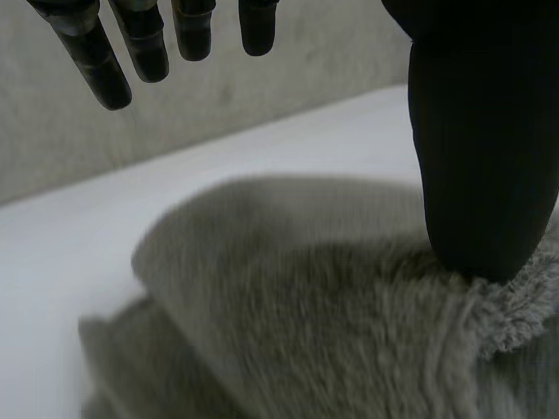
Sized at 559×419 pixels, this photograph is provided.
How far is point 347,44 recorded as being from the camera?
83.1 cm

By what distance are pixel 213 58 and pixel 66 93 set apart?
0.243 meters

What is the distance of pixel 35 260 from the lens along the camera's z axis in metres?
0.359

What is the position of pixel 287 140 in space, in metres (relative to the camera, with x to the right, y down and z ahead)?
(0.012, -0.107, 0.606)

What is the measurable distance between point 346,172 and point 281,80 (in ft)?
1.323

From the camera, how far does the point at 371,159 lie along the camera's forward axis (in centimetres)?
44.9

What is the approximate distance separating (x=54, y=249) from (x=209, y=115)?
1.285 ft

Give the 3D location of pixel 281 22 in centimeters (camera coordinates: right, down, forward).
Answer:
(0.4, -35.0, 72.7)

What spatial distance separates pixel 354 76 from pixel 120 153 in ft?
1.726

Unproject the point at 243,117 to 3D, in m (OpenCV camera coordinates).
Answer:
(-0.067, -0.173, 0.733)

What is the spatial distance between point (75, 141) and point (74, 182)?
6.3cm

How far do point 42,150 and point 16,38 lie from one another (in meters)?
0.151

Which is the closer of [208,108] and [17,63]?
[17,63]

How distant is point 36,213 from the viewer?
1.607 ft

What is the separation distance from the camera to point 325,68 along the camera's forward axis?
2.672 feet

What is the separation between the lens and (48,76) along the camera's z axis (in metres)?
0.543

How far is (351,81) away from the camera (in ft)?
2.835

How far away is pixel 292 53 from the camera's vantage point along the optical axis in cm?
76.1

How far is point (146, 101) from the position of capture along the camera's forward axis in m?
0.627

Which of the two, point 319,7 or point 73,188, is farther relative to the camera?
point 319,7

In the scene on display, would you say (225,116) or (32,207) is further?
(225,116)
